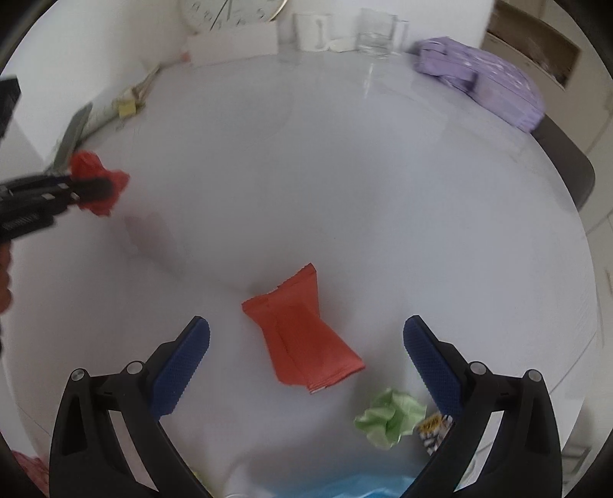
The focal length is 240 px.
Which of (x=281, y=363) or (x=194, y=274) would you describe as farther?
(x=194, y=274)

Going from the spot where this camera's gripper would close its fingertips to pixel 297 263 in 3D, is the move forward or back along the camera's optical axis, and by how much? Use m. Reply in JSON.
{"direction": "forward", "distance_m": 0.047}

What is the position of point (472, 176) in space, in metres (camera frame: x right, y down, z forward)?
(0.205, -0.094, 0.226)

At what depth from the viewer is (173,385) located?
0.068 metres

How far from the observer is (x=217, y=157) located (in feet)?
0.737

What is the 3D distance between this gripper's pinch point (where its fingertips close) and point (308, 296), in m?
0.017

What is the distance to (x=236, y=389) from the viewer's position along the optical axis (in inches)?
5.42

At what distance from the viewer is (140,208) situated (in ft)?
0.650

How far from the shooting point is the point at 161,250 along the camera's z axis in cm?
17.9

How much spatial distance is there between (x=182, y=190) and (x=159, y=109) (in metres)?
0.228

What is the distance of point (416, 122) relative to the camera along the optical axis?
0.264m

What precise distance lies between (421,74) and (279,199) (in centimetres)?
45.9

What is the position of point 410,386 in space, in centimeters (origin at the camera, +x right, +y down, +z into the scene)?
(7.6, 9.7, 13.8)

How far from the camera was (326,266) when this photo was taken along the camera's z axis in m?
0.176

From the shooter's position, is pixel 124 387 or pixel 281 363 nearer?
pixel 124 387

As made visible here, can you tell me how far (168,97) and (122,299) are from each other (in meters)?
0.360

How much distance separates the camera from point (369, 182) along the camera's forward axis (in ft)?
0.694

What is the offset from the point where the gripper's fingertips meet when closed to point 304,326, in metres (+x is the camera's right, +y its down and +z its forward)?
(-0.002, 0.007, 0.006)

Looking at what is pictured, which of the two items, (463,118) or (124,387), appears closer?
(124,387)

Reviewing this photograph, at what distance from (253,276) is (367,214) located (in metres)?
0.107

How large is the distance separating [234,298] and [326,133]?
19.8 centimetres

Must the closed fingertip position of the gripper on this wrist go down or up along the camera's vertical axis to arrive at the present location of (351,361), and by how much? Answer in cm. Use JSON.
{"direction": "down", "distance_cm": 2.8}

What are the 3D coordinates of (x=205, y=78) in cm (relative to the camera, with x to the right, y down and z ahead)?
(-18.8, -32.5, 32.3)

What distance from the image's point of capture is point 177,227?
0.188 m

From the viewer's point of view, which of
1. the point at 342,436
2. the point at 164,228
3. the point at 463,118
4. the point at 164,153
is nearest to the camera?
the point at 342,436

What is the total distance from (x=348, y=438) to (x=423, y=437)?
0.056 metres

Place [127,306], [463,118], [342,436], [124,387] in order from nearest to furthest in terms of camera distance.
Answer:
[124,387] → [342,436] → [127,306] → [463,118]
